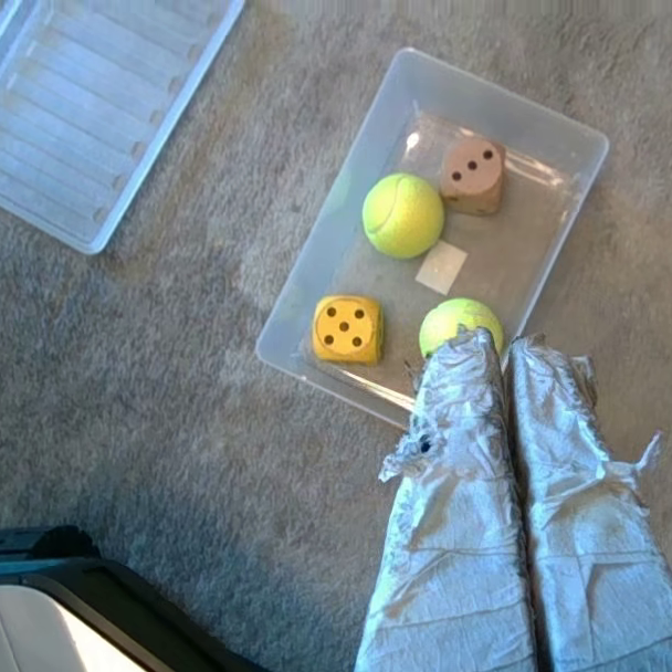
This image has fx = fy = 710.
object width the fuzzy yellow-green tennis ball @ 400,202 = 6.3 cm
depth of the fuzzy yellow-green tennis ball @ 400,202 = 54.3 cm
